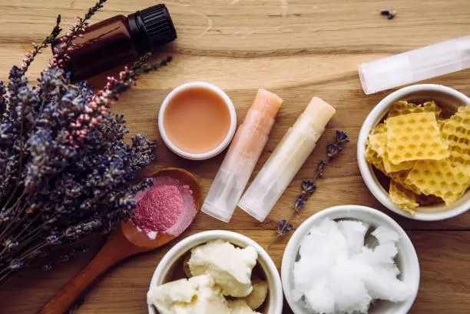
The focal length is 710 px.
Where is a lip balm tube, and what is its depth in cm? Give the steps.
Position in the image: (241, 157)
Endpoints: (213, 215), (272, 92)
Size in the image = sqrt((272 - 213)^2 + (215 - 92)^2) = 136 px
Physical size ≈ 7.5 cm
Depth = focal length * physical size / size in the image = 710 * 7.5 / 136 = 39.2 cm
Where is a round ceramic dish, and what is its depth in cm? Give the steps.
Position in the image: (378, 115)
Endpoints: (409, 216), (412, 85)
Size in the image = sqrt((412 - 409)^2 + (216 - 85)^2) = 131 px
Physical size ≈ 6.8 cm
Depth = focal length * physical size / size in the image = 710 * 6.8 / 131 = 36.9 cm
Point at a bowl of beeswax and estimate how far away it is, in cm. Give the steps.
Position in the image: (418, 151)
Endpoints: (417, 85), (422, 219)
Size in the image = sqrt((422 - 417)^2 + (219 - 85)^2) = 134 px
Physical size ≈ 6.9 cm
Depth = focal length * physical size / size in the image = 710 * 6.9 / 134 = 36.6 cm
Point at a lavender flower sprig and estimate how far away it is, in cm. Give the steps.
Position in the image: (311, 184)
Endpoints: (268, 248), (345, 133)
Size in the image = sqrt((345 - 268)^2 + (248 - 133)^2) = 138 px
Physical size ≈ 7.6 cm
Depth = focal length * physical size / size in the image = 710 * 7.6 / 138 = 39.1 cm
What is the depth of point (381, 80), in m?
0.391
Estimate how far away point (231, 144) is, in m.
0.394
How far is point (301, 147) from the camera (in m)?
0.389
